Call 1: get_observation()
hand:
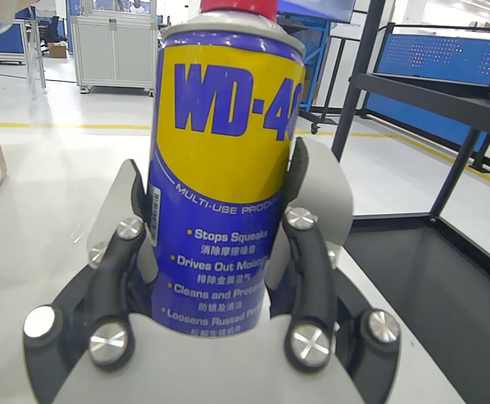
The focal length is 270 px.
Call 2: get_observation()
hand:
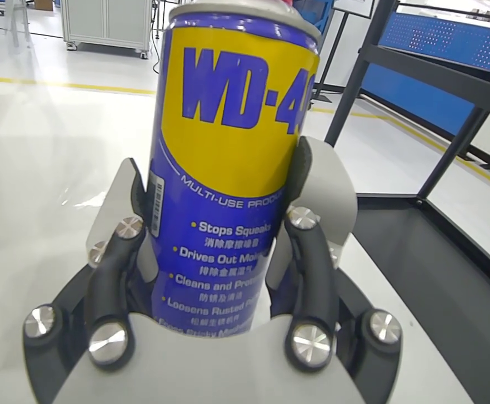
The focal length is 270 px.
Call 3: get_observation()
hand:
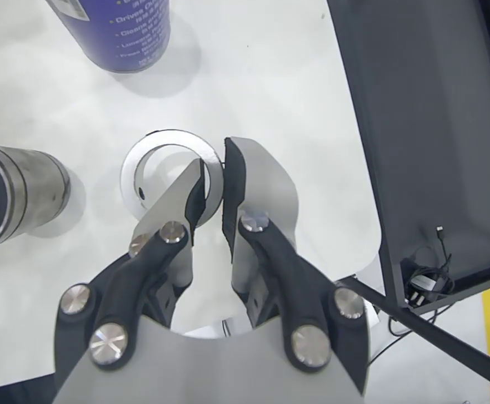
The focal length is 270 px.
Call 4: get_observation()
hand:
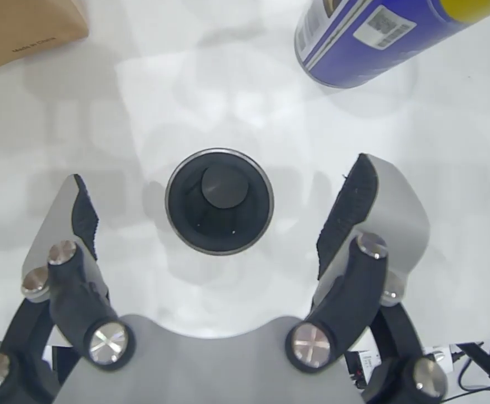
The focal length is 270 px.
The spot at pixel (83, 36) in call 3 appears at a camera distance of 119 mm.
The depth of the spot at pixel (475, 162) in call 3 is 492 mm.
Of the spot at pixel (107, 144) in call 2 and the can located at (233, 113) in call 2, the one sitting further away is the spot at pixel (107, 144) in call 2.
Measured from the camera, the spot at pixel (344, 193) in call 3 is 223 mm away.
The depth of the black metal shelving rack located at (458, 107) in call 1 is 320 mm.
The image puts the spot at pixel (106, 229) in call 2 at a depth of 86 mm.
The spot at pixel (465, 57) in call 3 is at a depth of 468 mm.
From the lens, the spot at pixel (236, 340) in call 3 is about 64 mm away.
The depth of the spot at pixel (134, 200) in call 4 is 192 mm.
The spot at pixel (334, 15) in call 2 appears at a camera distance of 2927 mm.
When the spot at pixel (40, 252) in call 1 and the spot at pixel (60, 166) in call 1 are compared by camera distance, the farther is the spot at pixel (60, 166) in call 1.
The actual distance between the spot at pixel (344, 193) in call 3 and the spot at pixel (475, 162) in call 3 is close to 443 mm.
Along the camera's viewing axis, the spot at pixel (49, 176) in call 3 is 144 mm out.
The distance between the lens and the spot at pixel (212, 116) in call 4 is 182 mm.
